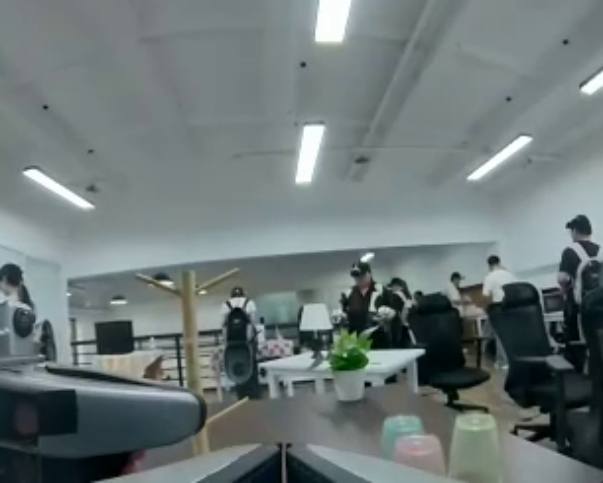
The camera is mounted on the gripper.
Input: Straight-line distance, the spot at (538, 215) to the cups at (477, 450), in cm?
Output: The segment joining the spot at (538, 215) and the cups at (477, 450) has a length of 547.5 centimetres.
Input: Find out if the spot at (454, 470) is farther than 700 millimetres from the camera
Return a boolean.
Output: false
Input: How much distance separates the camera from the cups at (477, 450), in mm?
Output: Measured from the camera, the cups at (477, 450) is 296 millimetres away.
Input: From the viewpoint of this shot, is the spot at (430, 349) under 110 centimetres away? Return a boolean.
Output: false
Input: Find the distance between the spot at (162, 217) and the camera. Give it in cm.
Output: The camera sees the spot at (162, 217) at a depth of 482.7 centimetres.
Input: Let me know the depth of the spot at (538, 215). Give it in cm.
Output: The depth of the spot at (538, 215) is 427.8 centimetres.
